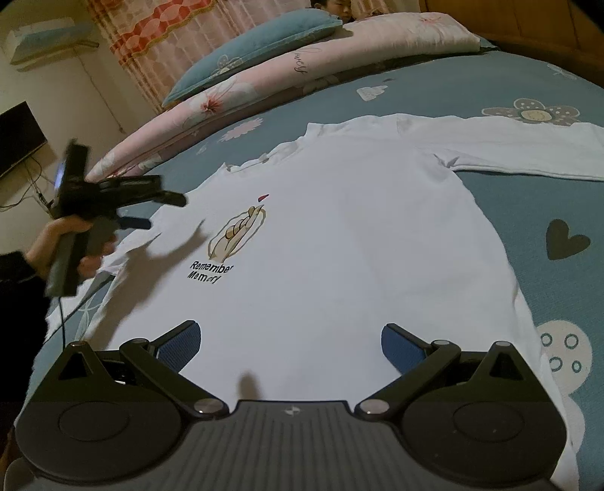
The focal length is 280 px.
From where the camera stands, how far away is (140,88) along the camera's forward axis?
2.116 m

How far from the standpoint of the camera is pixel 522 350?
0.333 ft

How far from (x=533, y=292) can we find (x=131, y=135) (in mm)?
1350

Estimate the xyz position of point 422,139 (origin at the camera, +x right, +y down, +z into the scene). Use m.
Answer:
(0.149, -0.140, 0.277)

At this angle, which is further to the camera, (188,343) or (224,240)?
(224,240)

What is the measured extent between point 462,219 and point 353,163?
159 mm

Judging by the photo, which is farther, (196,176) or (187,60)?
(187,60)

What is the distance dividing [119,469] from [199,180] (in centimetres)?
57.0

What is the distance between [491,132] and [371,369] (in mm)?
291

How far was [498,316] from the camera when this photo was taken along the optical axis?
0.392 ft

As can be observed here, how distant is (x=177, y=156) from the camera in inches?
36.98

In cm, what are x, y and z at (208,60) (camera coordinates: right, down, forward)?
(-31.5, -74.6, 81.9)

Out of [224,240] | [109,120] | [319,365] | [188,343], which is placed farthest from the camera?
[109,120]

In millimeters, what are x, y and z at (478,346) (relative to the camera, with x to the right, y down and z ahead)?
(95, 44, 117)

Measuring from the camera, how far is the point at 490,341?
4.51 inches

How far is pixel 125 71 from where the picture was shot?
1.961 metres

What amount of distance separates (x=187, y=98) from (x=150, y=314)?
0.959 m

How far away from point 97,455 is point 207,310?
0.202 meters

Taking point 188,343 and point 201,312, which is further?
point 201,312

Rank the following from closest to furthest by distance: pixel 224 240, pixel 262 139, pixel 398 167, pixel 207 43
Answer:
pixel 398 167 → pixel 224 240 → pixel 262 139 → pixel 207 43

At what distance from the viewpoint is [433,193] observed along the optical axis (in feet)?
0.673

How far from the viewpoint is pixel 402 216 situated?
20.6 centimetres

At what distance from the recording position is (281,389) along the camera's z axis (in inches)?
6.00
